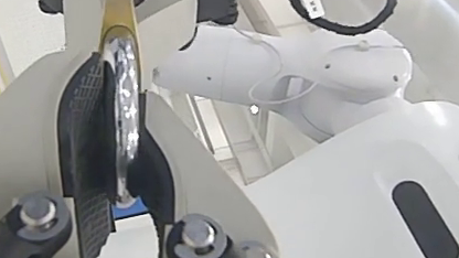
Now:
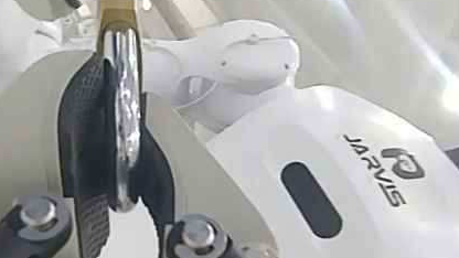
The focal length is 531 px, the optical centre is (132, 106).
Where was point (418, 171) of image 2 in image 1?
out of view
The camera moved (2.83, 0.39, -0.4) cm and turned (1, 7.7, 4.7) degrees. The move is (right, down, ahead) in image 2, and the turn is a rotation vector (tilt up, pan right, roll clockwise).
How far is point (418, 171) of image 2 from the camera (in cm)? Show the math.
In image 1: out of view, so can't triangulate
Depth by eye: about 41.0 cm
